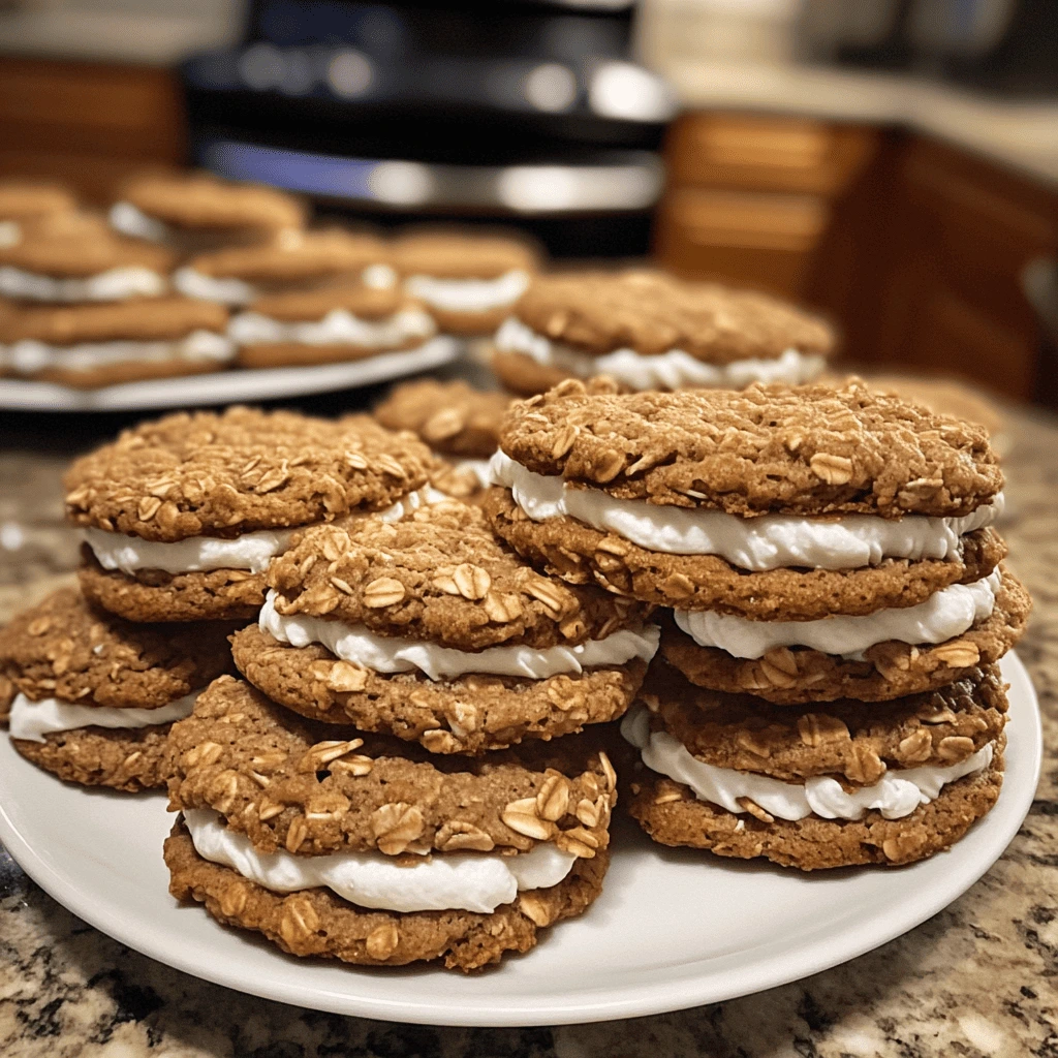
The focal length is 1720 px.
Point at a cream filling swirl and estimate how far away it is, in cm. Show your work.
Position in the image: (744, 531)
Edges: (494, 480), (960, 548)
Size in pixels = sqrt((960 - 494)^2 + (548 - 480)^2) = 471 px
Real size ≈ 7.6 cm
Depth = focal length * real size / size in pixels = 1720 * 7.6 / 471 = 27.8 cm
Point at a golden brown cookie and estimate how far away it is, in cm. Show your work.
Position in the image: (727, 580)
Edges: (494, 529), (985, 576)
Size in pixels = sqrt((985 - 494)^2 + (576 - 529)^2) = 493 px
Real size ≈ 7.9 cm
Depth = focal length * real size / size in pixels = 1720 * 7.9 / 493 = 27.6 cm
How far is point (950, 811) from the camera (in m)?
0.29
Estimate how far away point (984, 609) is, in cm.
29.3
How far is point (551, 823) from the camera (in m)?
0.27
